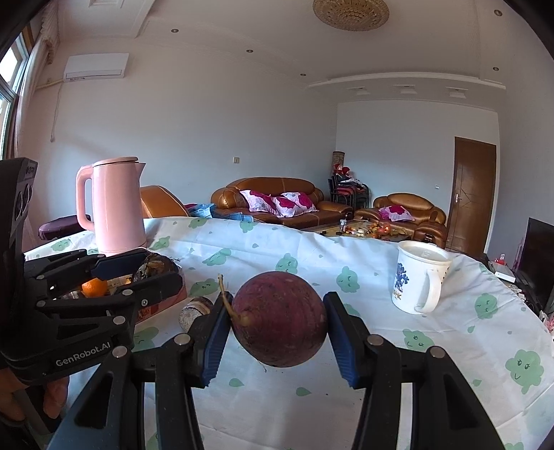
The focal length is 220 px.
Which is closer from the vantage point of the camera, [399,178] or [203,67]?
[203,67]

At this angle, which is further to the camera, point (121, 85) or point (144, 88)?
point (144, 88)

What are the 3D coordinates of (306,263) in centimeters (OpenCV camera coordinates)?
(5.9, 7.6, 42.6)

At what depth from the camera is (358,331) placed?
76 mm

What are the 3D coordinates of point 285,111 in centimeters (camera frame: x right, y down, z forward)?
(14.1, -196.3, 344.3)

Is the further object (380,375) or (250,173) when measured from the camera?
(250,173)

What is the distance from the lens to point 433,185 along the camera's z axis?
322.5cm

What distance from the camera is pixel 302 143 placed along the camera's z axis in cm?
385.5

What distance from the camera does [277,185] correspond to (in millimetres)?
3285

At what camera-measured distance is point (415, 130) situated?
3.296m

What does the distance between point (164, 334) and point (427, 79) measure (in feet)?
13.409

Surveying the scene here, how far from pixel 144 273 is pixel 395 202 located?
392.3cm

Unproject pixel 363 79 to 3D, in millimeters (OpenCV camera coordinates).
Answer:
(1499, -2564, 3022)

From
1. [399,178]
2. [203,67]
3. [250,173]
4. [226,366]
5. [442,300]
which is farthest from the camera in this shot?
[399,178]

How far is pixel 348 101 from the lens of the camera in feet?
13.656

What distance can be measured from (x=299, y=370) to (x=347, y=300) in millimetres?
165

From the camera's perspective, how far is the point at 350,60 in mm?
2593

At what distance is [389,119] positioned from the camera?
3632 mm

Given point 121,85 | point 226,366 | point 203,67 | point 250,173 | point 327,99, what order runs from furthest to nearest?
1. point 327,99
2. point 250,173
3. point 203,67
4. point 121,85
5. point 226,366

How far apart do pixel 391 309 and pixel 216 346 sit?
308mm

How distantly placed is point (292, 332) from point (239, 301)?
2.8 cm

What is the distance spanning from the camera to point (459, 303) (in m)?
0.252

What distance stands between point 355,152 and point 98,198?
15.182 ft
